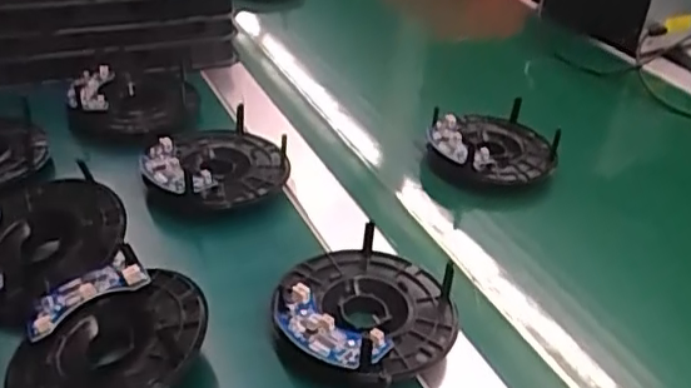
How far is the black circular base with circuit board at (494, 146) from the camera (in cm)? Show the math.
Opposite edges: (426, 142), (559, 142)
Physical span ≈ 10.7 cm
Span in pixels = 559 - 426 = 133 px
Focal length ≈ 710 px
Depth = focal length * physical span / span in pixels = 710 * 10.7 / 133 = 57.1 cm
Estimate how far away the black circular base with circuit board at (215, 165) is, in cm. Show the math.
Opposite edges: (147, 193), (286, 136)
Physical span ≈ 10.7 cm
Span in pixels = sqrt((286 - 147)^2 + (193 - 136)^2) = 150 px
Depth = focal length * physical span / span in pixels = 710 * 10.7 / 150 = 50.6 cm
